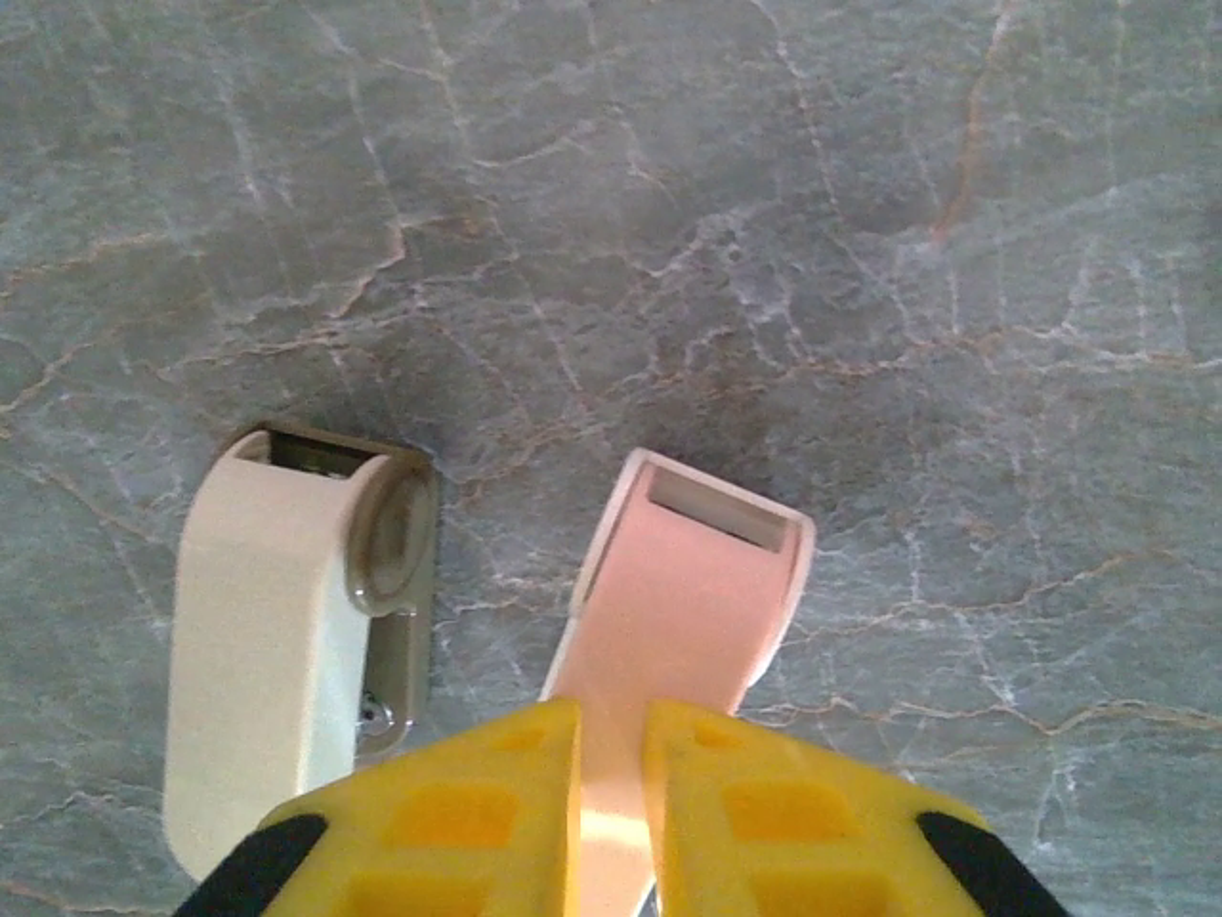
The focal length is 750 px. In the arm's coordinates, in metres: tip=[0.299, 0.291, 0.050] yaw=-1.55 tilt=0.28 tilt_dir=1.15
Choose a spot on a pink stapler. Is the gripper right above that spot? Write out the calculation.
Pink stapler: at (692, 585)
Spot straight below the gripper: (621, 733)
Error right in the picture ≈ 0.007 m
Error up in the picture ≈ 0.019 m
Picture right, in the arm's axes = (cos(yaw), sin(yaw)) = (cos(-1.55), sin(-1.55)) = (0.021, -1.000)
Picture up, in the arm's axes = (-sin(yaw), cos(yaw)) = (1.000, 0.021)
Move = error right × picture right + error up × picture up = 0.007 × (0.021, -1.000) + 0.019 × (1.000, 0.021) = (0.019, -0.007) m
New position = tip + move = (0.299, 0.291) + (0.019, -0.007) = (0.318, 0.284) m
Length of the move = √(0.019² + (-0.007)²) = 0.02025 m
Lined up (within 0.02 m)? 0.02025 ≥ 0.02, so no
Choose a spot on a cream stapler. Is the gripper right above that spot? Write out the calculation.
Cream stapler: at (256, 669)
Spot straight below the gripper: (621, 733)
Error right in the picture ≈ -0.051 m
Error up in the picture ≈ 0.003 m
Picture right, in the arm's axes = (cos(yaw), sin(yaw)) = (cos(-1.55), sin(-1.55)) = (0.021, -1.000)
Picture up, in the arm's axes = (-sin(yaw), cos(yaw)) = (1.000, 0.021)
Move = error right × picture right + error up × picture up = -0.051 × (0.021, -1.000) + 0.003 × (1.000, 0.021) = (0.002, 0.051) m
New position = tip + move = (0.299, 0.291) + (0.002, 0.051) = (0.301, 0.342) m
Length of the move = √(0.002² + 0.051²) = 0.051 m
Lined up (within 0.02 m)? 0.051 ≥ 0.02, so no
